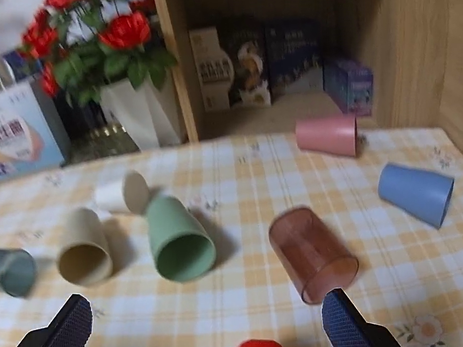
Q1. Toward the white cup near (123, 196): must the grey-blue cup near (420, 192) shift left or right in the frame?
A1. left

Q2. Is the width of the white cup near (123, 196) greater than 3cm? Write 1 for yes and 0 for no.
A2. 1

